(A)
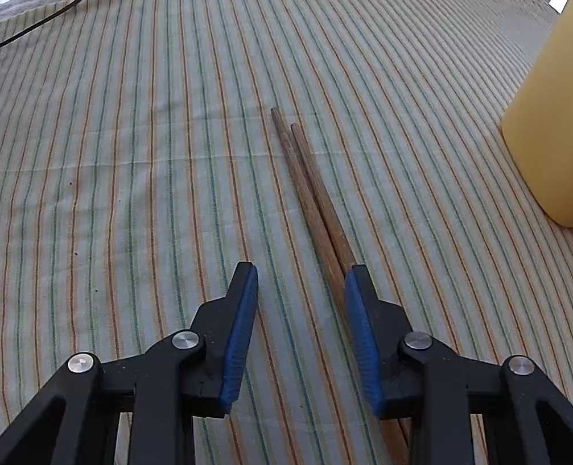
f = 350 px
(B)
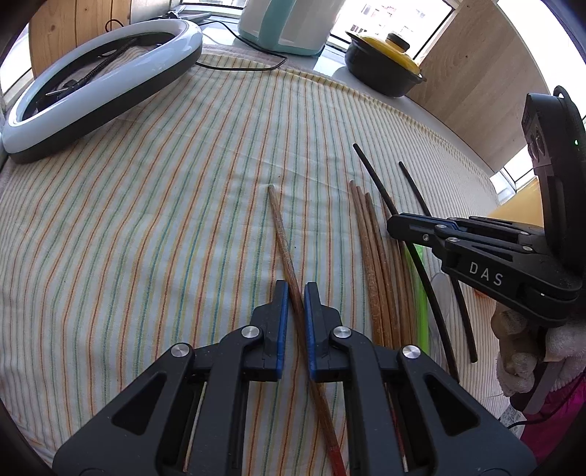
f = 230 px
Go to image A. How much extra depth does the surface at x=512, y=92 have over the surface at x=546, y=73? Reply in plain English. About 7.6 cm further away.
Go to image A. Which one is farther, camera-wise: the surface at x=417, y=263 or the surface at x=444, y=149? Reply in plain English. The surface at x=444, y=149, I'd say.
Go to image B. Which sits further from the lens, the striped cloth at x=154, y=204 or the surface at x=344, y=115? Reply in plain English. The surface at x=344, y=115, it's more distant.
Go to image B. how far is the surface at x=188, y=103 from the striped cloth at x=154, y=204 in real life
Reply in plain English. Just about 10.8 cm.
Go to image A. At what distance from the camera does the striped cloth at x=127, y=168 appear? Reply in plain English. The striped cloth at x=127, y=168 sits about 14.8 cm away.
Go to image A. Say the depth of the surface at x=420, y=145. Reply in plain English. Somewhere near 17.4 cm.
